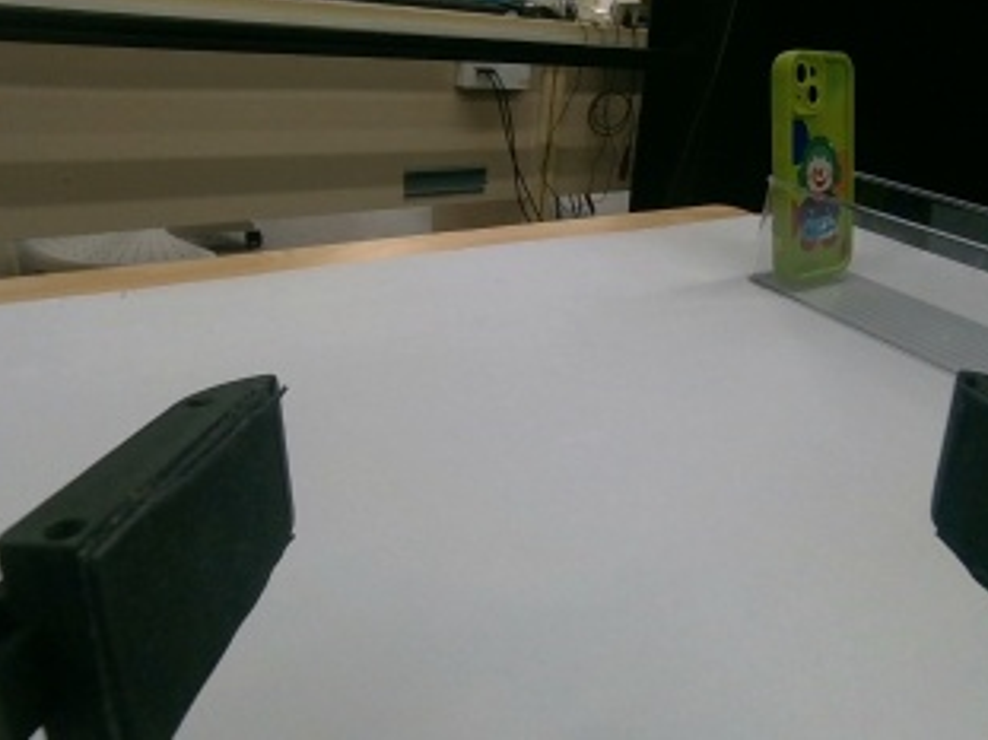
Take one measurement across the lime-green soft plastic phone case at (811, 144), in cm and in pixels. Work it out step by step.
Actual size ≈ 14.8 cm
Edges: (811, 52), (811, 281)
Apparent size = 281 - 52 = 229 px
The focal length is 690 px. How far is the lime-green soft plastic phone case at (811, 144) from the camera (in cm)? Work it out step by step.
Distance = focal length · actual size / apparent size = 690 · 14.8 / 229 = 44.6 cm
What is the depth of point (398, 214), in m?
1.606
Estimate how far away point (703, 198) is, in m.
1.515
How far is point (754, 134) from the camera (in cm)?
137.0
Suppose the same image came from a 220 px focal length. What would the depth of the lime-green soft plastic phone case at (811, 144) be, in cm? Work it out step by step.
Distance = focal length · actual size / apparent size = 220 · 14.8 / 229 = 14.2 cm
